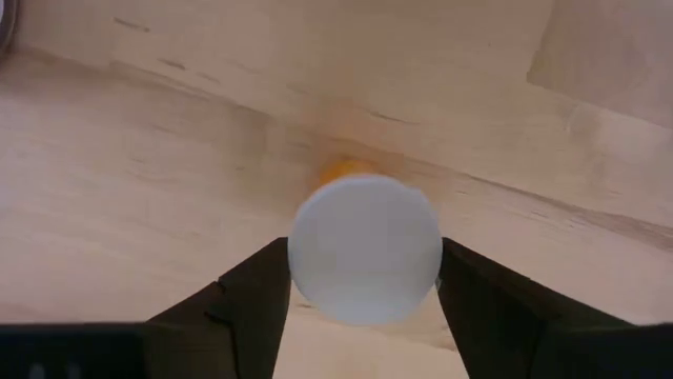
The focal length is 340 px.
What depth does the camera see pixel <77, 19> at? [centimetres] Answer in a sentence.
In camera coordinates, pixel <77, 19> has a depth of 14.1 cm.
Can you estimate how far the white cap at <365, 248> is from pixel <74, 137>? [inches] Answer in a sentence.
The real-world distance between pixel <74, 137> and the white cap at <365, 248> is approximately 5.7 in.
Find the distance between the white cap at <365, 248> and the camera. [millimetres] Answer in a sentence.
The white cap at <365, 248> sits 96 mm from the camera.
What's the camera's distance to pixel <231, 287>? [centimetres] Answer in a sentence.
The range from the camera to pixel <231, 287> is 7.0 cm.
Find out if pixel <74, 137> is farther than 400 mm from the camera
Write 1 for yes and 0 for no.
0
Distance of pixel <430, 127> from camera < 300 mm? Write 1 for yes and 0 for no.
1
